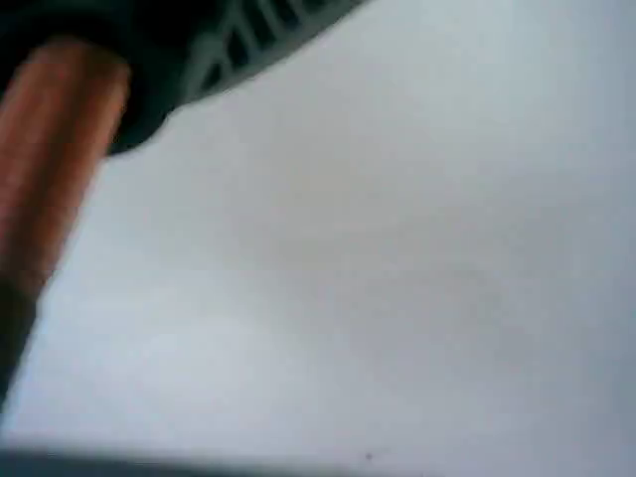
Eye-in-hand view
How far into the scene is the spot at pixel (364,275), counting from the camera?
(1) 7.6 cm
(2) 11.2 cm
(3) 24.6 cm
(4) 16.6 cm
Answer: 4
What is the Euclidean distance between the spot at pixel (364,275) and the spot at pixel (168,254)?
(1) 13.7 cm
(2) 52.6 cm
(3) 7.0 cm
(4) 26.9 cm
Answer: 3
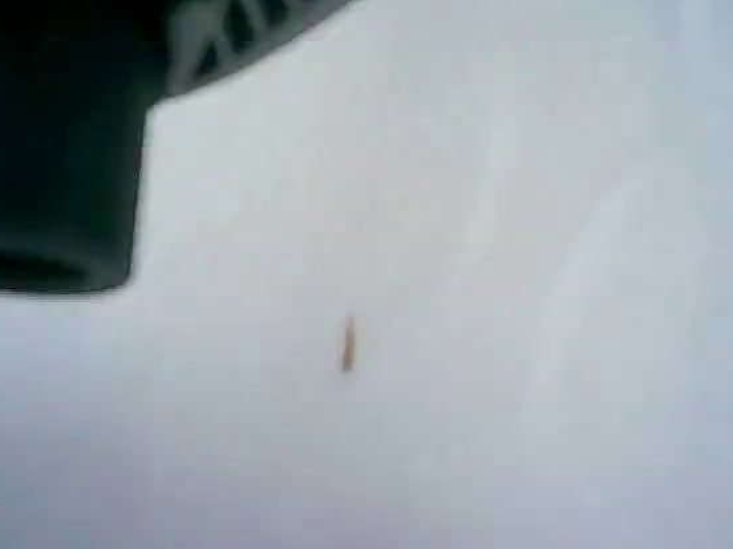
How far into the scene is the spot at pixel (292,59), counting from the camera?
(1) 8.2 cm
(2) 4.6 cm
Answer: 1
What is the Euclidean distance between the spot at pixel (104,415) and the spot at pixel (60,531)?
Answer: 1.5 cm
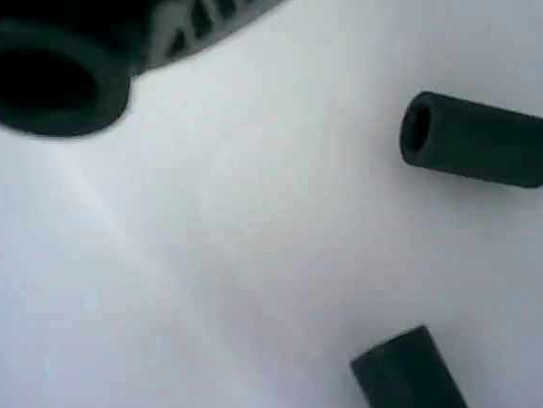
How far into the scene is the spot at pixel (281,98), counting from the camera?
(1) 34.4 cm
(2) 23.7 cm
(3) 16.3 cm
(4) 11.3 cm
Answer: 4
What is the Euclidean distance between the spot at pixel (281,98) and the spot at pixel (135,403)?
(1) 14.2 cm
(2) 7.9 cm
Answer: 2
